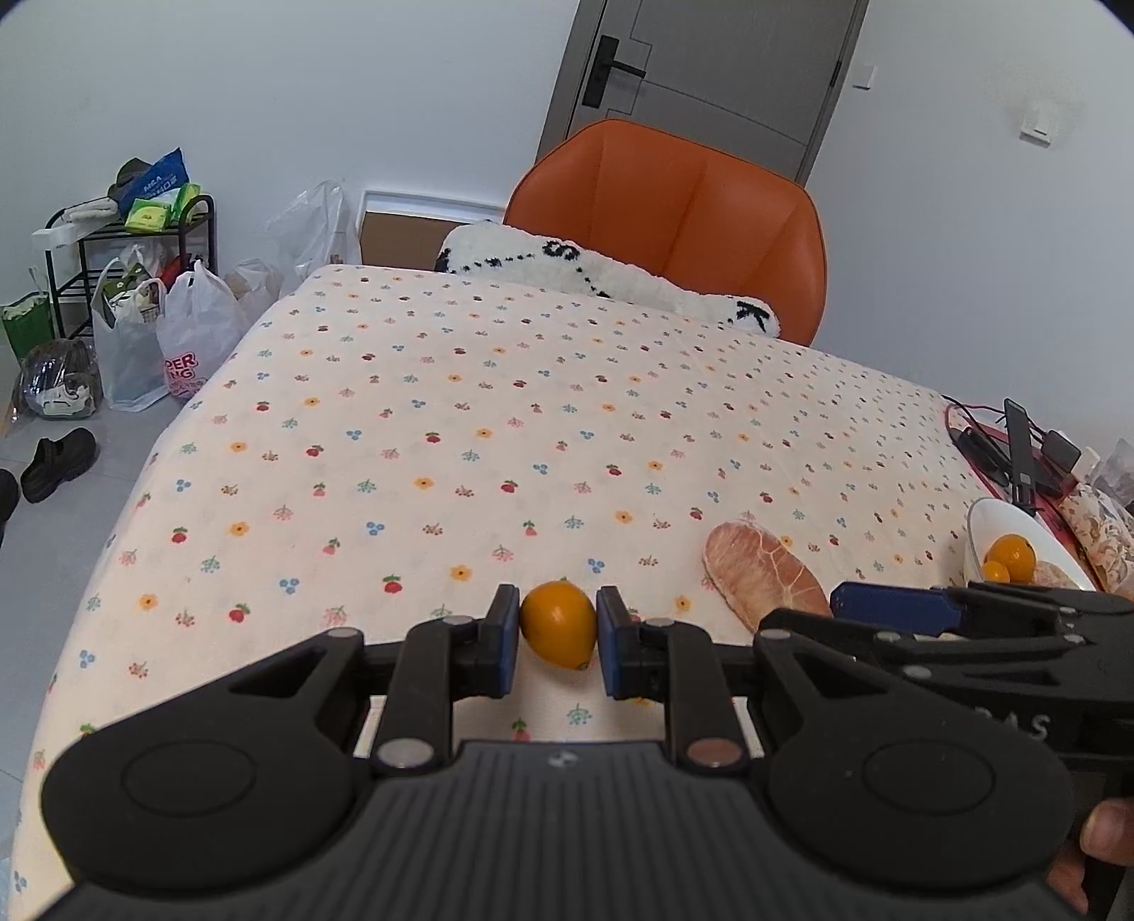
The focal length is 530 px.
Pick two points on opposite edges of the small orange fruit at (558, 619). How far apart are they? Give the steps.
Actual span ≈ 2.6 cm
Endpoints: (558, 580), (558, 667)
Span in the image = 667 - 580 = 87 px
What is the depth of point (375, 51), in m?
1.058
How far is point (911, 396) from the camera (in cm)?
49.4
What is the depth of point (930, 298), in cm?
100.9
